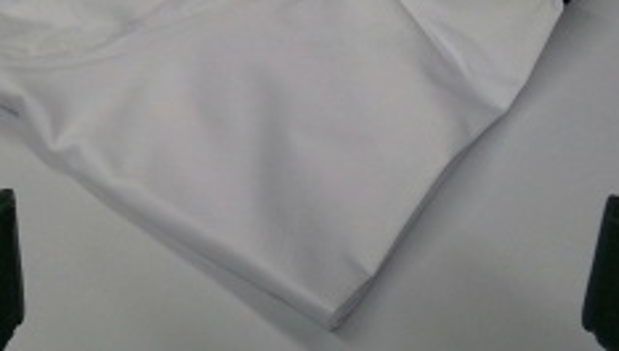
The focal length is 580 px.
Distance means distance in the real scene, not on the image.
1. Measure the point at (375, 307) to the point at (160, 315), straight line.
2.5 inches
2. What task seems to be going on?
Possibly handling or folding fabric
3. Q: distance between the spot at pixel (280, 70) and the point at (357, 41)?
1.4 inches
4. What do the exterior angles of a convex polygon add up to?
Taking one at each vertex, they add up to 360 degrees.
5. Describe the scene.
A pale, smooth piece of fabric with soft creases fills much of the view, with one corner pointing toward the bottom. It lies on a plain, light surface. Dark gripper fingers show at the left and right edges.
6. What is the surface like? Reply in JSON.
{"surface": "plain, flat", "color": "light grey or white"}
